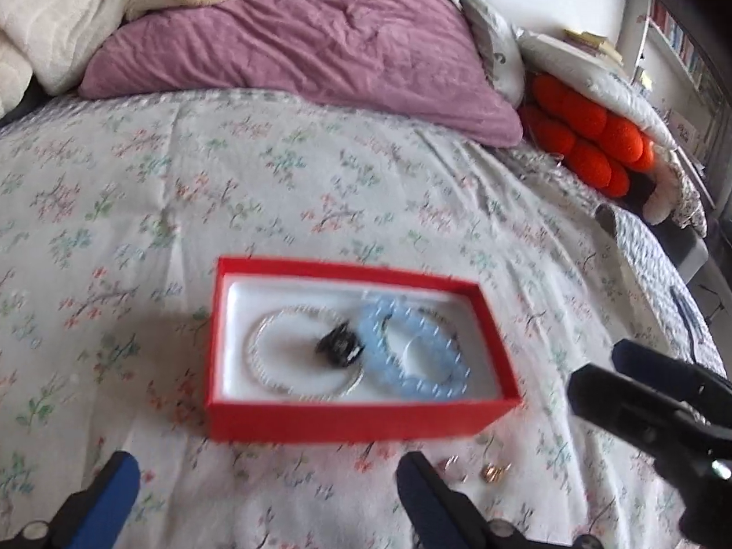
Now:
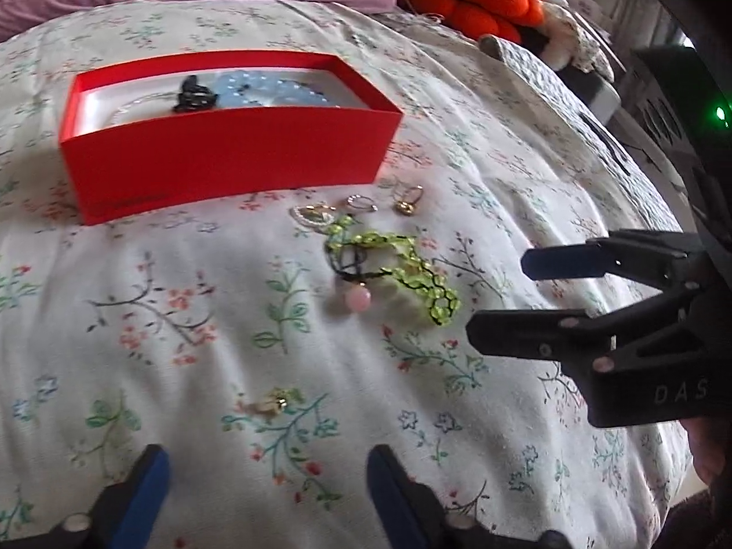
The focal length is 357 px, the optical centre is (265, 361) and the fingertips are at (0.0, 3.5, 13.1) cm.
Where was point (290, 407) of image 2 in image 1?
out of view
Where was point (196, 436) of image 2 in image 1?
out of view
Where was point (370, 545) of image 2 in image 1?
out of view
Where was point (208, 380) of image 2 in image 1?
out of view
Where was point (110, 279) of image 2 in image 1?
[234, 526]
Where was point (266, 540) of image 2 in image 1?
out of view
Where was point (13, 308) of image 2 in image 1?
[138, 520]
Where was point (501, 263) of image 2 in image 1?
[548, 529]
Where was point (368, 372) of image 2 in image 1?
out of view
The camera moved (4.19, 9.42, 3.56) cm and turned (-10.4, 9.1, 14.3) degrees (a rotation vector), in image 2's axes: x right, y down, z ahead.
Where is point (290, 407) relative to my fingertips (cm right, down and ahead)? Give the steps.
Match in image 1: out of view, so can't triangulate
Depth by eye ≈ 14.0 cm
Right of the camera = (x − centre x) × depth / focal length = (290 − 265) × 14.0 / 357 = 1.0 cm
Down from the camera = (y − centre y) × depth / focal length = (407 − 361) × 14.0 / 357 = 1.8 cm
From the fingertips = (right, down, depth) − fingertips = (1.0, 1.8, 14.0) − (0.0, 3.5, 13.1) = (1.0, -1.7, 0.9) cm
Between the fingers? maybe
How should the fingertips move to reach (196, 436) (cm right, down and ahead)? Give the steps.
Match in image 1: out of view, so can't triangulate
Depth by eye ≈ 12.8 cm
Right of the camera = (x − centre x) × depth / focal length = (196 − 265) × 12.8 / 357 = -2.5 cm
Down from the camera = (y − centre y) × depth / focal length = (436 − 361) × 12.8 / 357 = 2.7 cm
From the fingertips = (right, down, depth) − fingertips = (-2.5, 2.7, 12.8) − (0.0, 3.5, 13.1) = (-2.5, -0.8, -0.3) cm
Between the fingers? maybe
